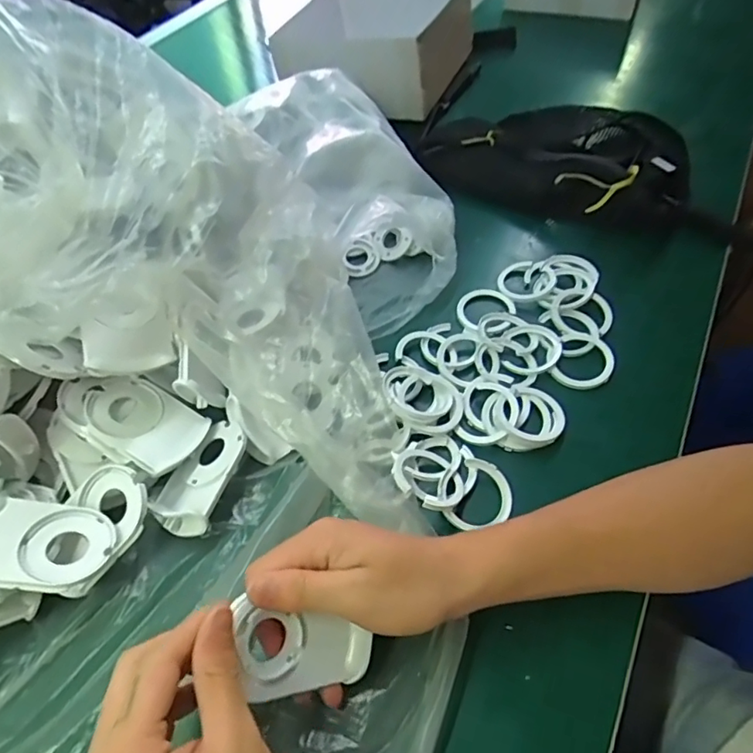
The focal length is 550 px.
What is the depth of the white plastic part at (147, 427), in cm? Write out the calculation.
Edge pixels: (86, 393), (189, 456)
Physical span ≈ 8.6 cm
Span in the image = √((189 − 86)² + (456 − 393)²) = 121 px
Distance from the camera = focal length × physical span ÷ span in the image = 550 × 8.6 ÷ 121 = 39.1 cm
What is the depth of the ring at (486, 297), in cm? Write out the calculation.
Edge pixels: (456, 309), (516, 309)
Physical span ≈ 5.3 cm
Span in the image = 516 − 456 = 60 px
Distance from the camera = focal length × physical span ÷ span in the image = 550 × 5.3 ÷ 60 = 48.6 cm
